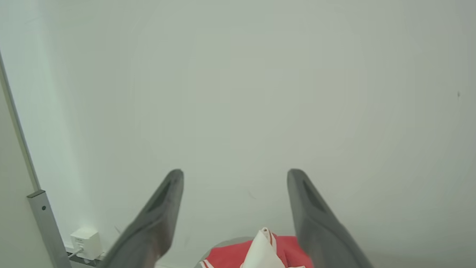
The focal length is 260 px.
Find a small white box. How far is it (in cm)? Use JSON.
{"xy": [86, 236], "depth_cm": 91.8}
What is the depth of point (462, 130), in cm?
46.2
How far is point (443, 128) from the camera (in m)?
0.473
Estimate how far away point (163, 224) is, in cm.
8.1
